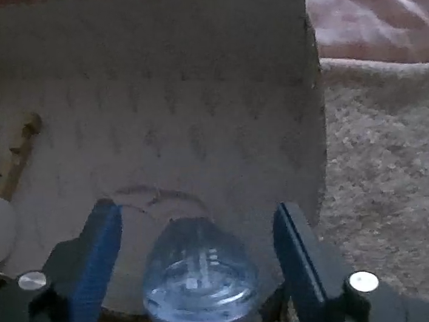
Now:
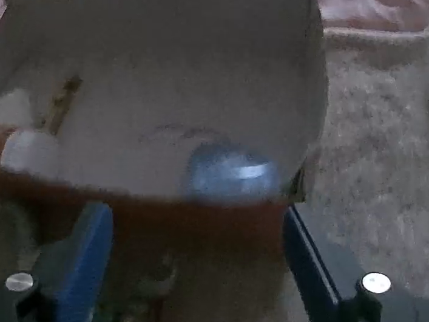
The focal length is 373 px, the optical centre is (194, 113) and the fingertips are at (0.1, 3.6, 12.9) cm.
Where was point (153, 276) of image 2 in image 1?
out of view
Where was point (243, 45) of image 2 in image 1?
[227, 80]
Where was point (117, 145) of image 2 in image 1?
[78, 210]
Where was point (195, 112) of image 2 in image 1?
[170, 167]
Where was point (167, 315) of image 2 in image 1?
out of view
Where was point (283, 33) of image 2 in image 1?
[273, 68]
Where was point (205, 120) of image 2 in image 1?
[181, 180]
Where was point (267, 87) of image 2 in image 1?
[255, 133]
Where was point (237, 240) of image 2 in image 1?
out of view
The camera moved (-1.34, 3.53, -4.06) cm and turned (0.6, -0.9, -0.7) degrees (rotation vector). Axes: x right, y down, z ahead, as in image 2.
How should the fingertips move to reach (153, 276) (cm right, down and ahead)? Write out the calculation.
In image 1: out of view, so can't triangulate
Depth: about 17.5 cm
Right of the camera: about -2.0 cm
Down from the camera: about 8.2 cm
Offset = (right, down, depth) - fingertips = (-2.0, 8.2, 17.5) - (0.1, 3.6, 12.9) = (-2.1, 4.6, 4.6) cm
Between the fingers? no
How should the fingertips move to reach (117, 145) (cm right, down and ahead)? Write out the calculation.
In image 1: (78, 210)
Lens distortion: large, but it has little effect on this depth
Without the rotation = (78, 210) rotated by (-0.6, 0.9, 0.7) degrees = (83, 212)
Disparity in y = 212 - 145 = 67 px
Pixels from centre = 212 - 113 = 99 px
Depth = (focal length * move down - pixels from centre * move ahead) / disparity = (373 * 3.53 - 99 * (-4.06)) / 67 = (1316.69 - (-401.94)) / 67 = 1718.63 / 67 = 25.7 cm
Right of the camera = (x - centre x) * depth / focal length = (117 - 194) * 25.7 / 373 = -5.3 cm
Down from the camera = (y - centre y) * depth / focal length = (145 - 113) * 25.7 / 373 = 2.2 cm
Offset = (right, down, depth) - fingertips = (-5.3, 2.2, 25.7) - (0.1, 3.6, 12.9) = (-5.4, -1.4, 12.8) cm
Between the fingers? no
